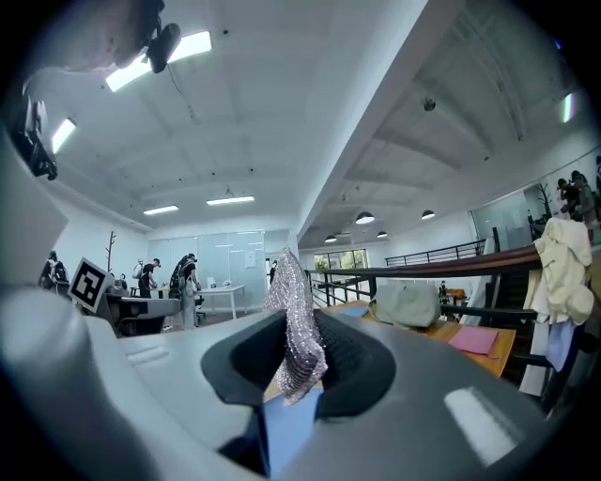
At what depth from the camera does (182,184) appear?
3.301 metres

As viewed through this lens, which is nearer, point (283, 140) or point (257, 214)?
point (283, 140)

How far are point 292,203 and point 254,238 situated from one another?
5.355 ft

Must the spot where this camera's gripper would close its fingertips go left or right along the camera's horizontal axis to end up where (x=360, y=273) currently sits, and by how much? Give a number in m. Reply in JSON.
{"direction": "right", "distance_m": 0.554}

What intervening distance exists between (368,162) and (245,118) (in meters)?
3.095

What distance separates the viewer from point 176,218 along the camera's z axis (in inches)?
154.94

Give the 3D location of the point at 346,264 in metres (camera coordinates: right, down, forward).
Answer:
(2.063, 1.072, 6.239)

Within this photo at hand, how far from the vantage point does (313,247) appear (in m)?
6.375

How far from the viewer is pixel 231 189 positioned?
3.936 meters

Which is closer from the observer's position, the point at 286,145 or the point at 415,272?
the point at 415,272

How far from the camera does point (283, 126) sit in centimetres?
231.0

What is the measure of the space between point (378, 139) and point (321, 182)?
7.130 ft

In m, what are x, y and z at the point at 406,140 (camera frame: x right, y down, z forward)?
(2.510, -2.395, 2.492)

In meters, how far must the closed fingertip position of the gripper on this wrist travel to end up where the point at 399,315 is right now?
0.620

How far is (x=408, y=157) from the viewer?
2.999 meters

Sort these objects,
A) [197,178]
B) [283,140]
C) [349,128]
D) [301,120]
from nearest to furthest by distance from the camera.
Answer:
[349,128], [301,120], [283,140], [197,178]

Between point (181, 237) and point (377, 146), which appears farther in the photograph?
point (181, 237)

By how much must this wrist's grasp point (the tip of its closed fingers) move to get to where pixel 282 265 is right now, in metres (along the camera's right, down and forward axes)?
(-0.009, -0.032, 0.015)

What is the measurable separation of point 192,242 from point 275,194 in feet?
9.905

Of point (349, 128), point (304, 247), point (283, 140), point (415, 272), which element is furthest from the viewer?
point (304, 247)

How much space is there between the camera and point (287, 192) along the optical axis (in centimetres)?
437.7

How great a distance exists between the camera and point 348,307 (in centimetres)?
88.2

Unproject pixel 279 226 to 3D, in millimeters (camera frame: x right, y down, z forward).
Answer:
(-654, -431, 4305)

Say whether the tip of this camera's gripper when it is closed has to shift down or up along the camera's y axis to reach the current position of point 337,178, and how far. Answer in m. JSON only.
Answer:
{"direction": "up", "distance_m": 0.860}

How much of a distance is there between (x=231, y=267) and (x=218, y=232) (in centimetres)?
115.3

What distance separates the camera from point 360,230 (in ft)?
20.704

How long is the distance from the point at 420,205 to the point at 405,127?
364.7cm
